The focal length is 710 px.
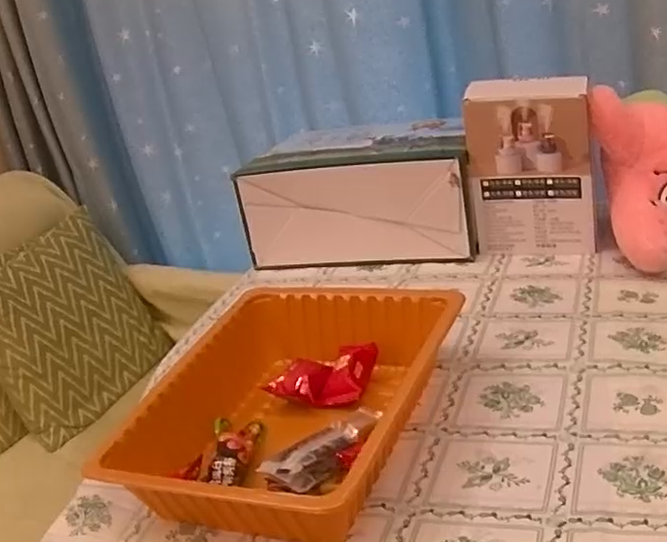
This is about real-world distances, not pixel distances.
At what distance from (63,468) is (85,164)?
724mm

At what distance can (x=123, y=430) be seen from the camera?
0.522 meters

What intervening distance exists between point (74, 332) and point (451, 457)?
1.032 meters

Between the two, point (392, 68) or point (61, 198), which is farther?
point (61, 198)

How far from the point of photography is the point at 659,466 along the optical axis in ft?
1.476

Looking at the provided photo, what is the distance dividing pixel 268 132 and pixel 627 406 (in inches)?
37.86

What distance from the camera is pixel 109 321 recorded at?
1.413 m

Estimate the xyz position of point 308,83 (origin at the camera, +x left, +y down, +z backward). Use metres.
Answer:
(0.048, -0.326, -1.226)

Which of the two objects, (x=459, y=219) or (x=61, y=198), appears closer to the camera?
(x=459, y=219)

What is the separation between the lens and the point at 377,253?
0.842m

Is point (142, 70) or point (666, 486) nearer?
point (666, 486)

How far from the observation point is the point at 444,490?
1.578 ft

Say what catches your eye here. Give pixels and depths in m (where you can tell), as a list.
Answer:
- clear wrapped snack [318,456]
- orange tray [153,412]: 0.549 m
- dark bar [226,453]: 0.533 m

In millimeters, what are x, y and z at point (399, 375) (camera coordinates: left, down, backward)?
(-57, 90, -623)

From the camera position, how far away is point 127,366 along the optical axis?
1.408 metres

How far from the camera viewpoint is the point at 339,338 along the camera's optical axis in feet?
2.152

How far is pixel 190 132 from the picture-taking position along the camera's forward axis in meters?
1.465

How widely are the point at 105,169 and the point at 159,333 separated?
41.4cm
